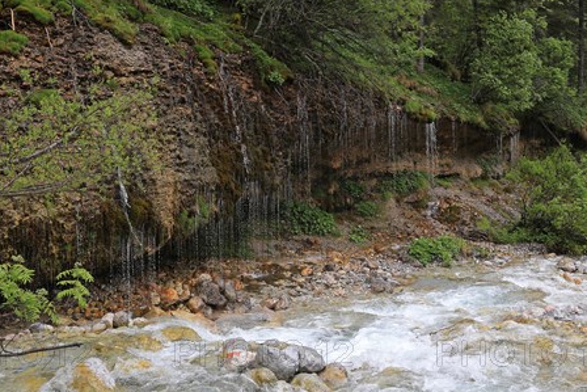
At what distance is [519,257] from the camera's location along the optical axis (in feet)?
43.8

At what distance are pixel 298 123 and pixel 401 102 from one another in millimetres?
4834

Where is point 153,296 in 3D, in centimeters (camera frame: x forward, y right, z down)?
(906, -247, 178)

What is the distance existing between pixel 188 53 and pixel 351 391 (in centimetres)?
812

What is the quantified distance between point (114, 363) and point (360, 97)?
11079 mm

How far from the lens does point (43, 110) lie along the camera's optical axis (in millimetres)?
4519

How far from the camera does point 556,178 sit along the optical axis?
14595 mm

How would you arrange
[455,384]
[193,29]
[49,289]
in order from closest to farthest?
[455,384], [49,289], [193,29]

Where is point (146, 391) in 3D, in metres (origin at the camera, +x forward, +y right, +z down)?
(5.66, -1.62, 2.14)

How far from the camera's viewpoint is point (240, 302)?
935cm

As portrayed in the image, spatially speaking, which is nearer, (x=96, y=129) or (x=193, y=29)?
(x=96, y=129)

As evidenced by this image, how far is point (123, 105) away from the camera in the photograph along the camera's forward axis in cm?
502

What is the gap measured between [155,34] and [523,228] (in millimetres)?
11738

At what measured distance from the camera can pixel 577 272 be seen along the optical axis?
11.6 meters

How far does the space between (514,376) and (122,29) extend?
9184mm

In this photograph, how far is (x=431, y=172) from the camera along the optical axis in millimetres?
17832

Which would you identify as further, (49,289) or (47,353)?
(49,289)

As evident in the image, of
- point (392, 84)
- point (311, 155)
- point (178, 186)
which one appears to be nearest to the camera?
point (178, 186)

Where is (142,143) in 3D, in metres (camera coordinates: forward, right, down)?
(7.52, -2.25, -0.78)

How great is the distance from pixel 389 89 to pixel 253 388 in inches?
503

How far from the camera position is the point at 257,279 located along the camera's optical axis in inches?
430

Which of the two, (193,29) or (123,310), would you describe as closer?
(123,310)

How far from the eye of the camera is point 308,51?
14.4m
